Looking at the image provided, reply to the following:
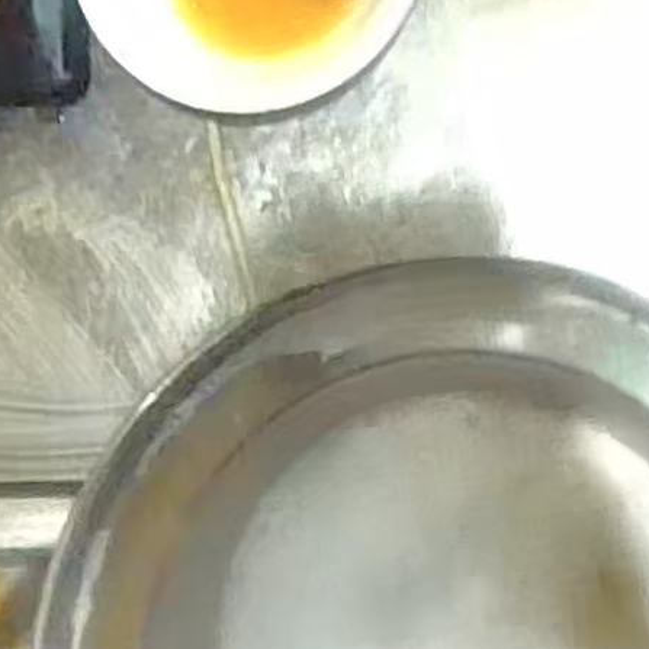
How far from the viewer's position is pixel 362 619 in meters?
0.441

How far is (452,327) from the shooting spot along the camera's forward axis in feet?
1.352

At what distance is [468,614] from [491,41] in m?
0.287

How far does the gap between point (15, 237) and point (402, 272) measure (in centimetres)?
25.6

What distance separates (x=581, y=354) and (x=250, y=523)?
15.9 cm

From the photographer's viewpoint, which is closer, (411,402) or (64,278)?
(411,402)

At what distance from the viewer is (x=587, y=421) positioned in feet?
1.382

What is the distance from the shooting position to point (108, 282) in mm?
558

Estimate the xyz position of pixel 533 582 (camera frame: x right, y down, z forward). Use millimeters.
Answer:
(92, 114, 432)

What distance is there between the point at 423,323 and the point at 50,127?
10.30 inches

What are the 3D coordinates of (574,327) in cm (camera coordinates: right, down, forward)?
(9.8, 0.1, 39.1)

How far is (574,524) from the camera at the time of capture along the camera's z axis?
1.407 ft

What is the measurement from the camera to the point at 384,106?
527mm

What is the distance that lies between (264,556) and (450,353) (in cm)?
12.0

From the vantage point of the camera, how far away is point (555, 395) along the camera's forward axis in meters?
0.422

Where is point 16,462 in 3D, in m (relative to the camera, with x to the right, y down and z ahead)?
(-0.175, 0.080, 0.601)

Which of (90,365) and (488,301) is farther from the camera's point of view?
(90,365)

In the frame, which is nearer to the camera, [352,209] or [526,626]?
[526,626]

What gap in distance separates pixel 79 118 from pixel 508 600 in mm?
336

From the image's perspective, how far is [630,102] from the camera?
0.517 m

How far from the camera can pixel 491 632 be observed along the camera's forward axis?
1.425 ft
